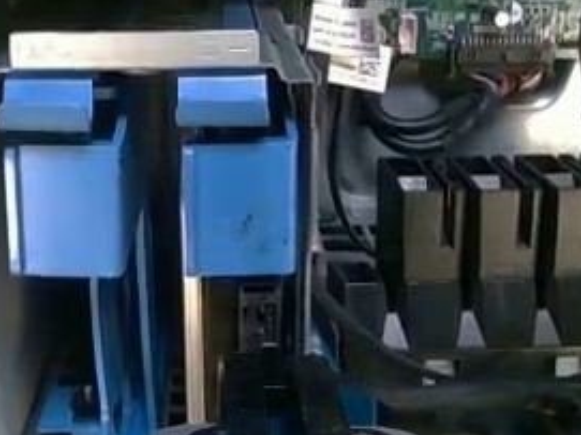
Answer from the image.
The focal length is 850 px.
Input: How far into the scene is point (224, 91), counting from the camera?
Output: Relative to the camera, point (224, 91) sits at a depth of 149 mm.
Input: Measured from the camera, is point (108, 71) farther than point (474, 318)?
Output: No
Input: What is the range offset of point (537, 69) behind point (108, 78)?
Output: From the camera, point (537, 69) is more distant than point (108, 78) by 129 mm.
